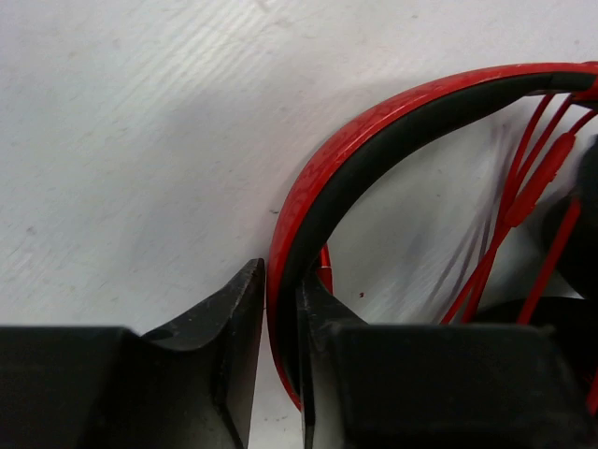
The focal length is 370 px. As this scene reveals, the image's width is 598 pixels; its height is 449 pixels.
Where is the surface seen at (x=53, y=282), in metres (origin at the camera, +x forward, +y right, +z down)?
(0.137, -0.090, 0.021)

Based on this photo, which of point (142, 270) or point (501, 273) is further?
point (501, 273)

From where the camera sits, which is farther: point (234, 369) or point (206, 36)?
point (206, 36)

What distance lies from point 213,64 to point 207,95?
11 millimetres

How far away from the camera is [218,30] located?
12.4 cm

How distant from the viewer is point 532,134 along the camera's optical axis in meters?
0.16

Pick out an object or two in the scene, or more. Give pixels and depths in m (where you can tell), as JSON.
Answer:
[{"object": "red-black headband", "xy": [391, 112], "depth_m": 0.115}, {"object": "thin red cord", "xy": [513, 188]}]

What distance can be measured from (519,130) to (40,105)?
0.19 meters

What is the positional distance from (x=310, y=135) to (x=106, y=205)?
8.0cm

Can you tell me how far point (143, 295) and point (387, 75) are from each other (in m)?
0.13

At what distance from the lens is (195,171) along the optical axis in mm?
136

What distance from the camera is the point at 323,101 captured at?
0.454 feet

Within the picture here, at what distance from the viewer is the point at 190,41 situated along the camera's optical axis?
124mm

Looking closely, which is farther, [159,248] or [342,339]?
[159,248]

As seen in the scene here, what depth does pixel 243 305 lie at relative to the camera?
0.320 feet

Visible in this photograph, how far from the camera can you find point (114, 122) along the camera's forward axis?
0.413 ft

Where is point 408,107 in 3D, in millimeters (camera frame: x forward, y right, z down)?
(113, 36, -38)

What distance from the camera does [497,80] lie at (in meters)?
0.11
